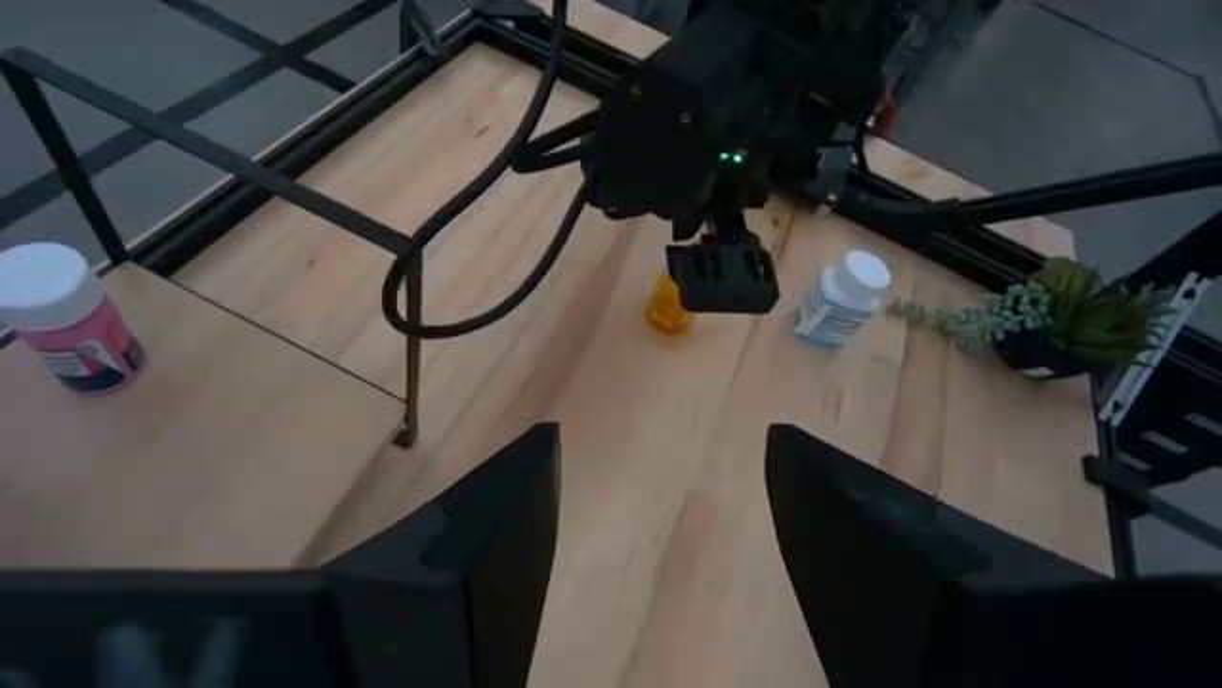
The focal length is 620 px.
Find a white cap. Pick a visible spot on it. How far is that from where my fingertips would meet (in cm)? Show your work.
Where the fingertips would meet: at (672, 458), depth ~ 11.0 cm
White cap: at (52, 295), depth ~ 26.9 cm
Ahead = object depth - fingertip depth = 26.9 - 11.0 = 15.9 cm
Right of the fingertips ~ -25.7 cm
Down from the fingertips ~ -4.3 cm
Total distance = sqrt(ahead**2 + right**2 + down**2) = sqrt(15.9**2 + (-25.7)**2 + (-4.3)**2) = 30.5 cm
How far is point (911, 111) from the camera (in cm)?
248.0
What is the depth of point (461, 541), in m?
0.065
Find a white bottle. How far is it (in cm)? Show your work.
Pixel: (842, 299)
Opposite edges: (800, 340), (880, 260)
Size in pixels = sqrt((880 - 800)**2 + (340 - 260)**2) = 113 px
Physical size ~ 9.2 cm
Depth = focal length * physical size / size in pixels = 620 * 9.2 / 113 = 50.5 cm
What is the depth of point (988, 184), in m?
2.311
